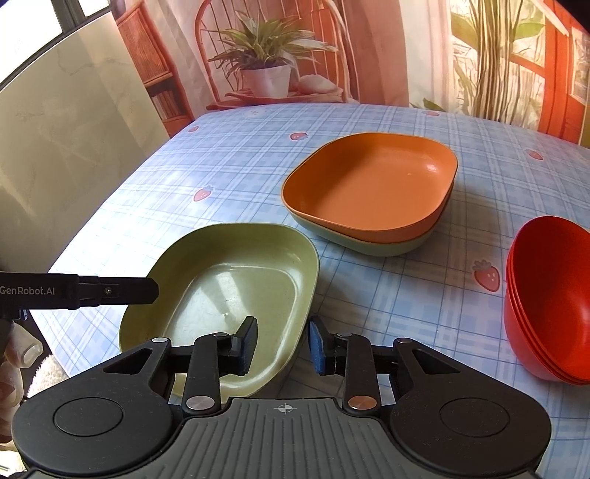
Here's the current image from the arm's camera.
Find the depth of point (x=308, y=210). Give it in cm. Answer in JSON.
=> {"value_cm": 25.7}
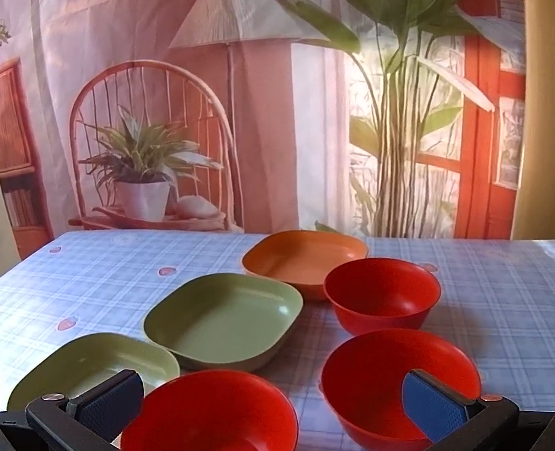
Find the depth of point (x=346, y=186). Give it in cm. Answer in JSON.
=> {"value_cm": 70.7}
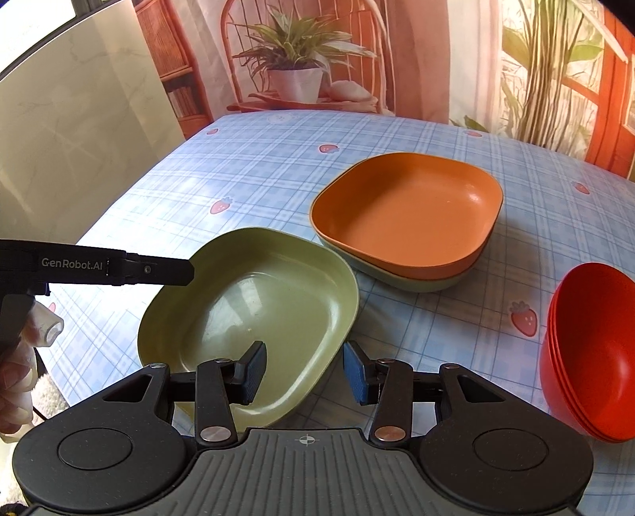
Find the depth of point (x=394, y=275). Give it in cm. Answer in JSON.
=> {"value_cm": 19.1}
